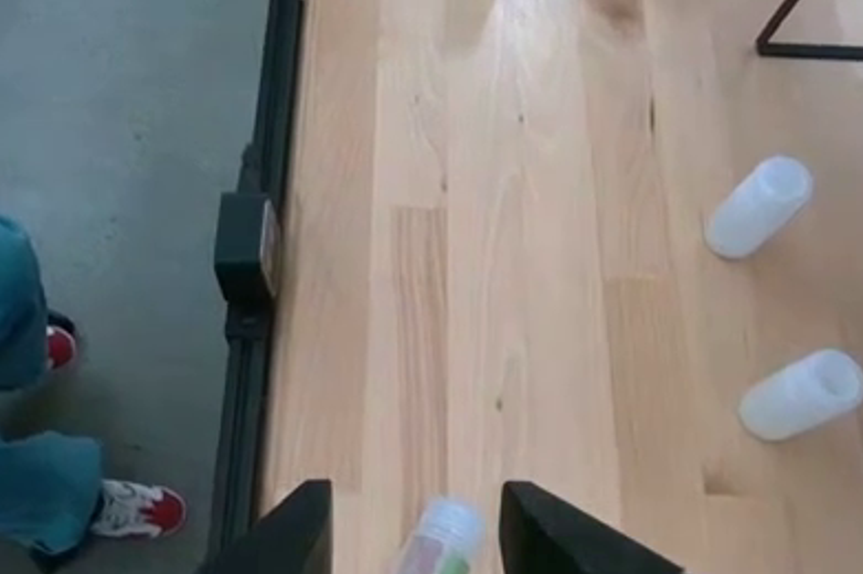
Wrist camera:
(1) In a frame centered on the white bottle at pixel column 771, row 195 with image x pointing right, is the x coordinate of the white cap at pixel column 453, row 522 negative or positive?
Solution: Negative
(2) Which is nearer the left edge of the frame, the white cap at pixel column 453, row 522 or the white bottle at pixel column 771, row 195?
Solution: The white cap
